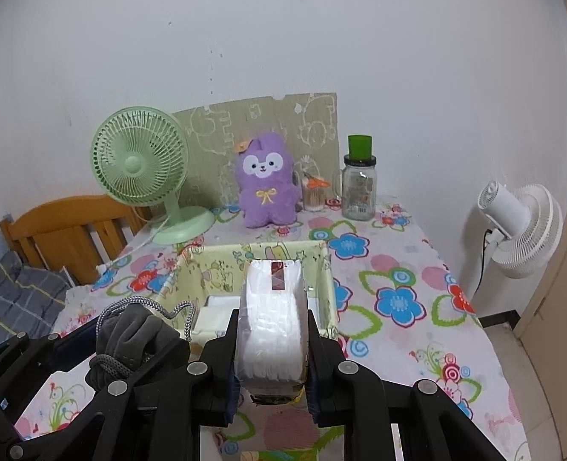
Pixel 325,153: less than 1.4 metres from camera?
yes
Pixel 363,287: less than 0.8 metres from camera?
yes
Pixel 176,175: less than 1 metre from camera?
yes
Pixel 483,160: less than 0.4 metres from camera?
no
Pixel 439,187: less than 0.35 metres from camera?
no
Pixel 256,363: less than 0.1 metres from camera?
yes
